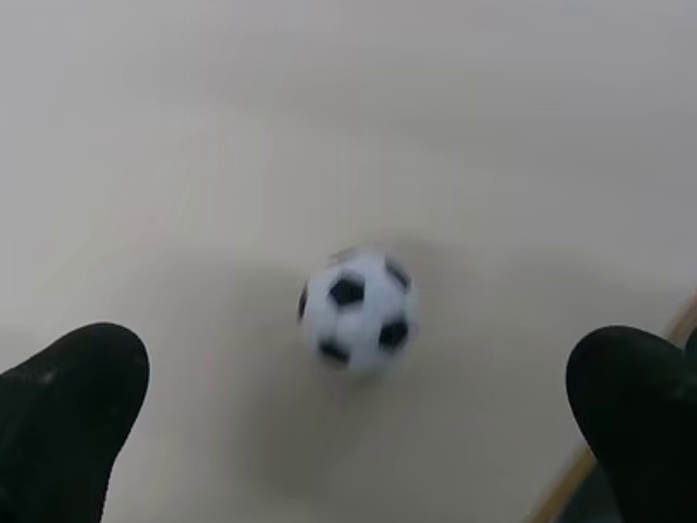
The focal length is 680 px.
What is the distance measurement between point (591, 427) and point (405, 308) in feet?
0.14

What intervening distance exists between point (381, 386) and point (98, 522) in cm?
6.5

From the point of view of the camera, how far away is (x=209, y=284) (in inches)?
5.77

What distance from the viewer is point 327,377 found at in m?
0.13

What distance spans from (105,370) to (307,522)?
1.96 inches

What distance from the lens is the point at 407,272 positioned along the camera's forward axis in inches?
5.75

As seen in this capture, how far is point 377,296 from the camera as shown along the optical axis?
0.13 metres

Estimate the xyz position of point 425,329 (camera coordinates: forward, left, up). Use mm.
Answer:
(140, -16, -14)

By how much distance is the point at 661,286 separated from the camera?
6.04 inches

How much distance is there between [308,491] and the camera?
0.395ft

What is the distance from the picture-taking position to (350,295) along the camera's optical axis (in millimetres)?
132

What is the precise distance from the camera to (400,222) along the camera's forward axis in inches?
6.21

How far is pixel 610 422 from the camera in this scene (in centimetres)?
9.2

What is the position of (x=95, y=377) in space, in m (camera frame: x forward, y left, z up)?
(0.084, 0.032, -0.015)

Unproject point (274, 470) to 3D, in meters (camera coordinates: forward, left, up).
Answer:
(0.121, 0.014, -0.038)
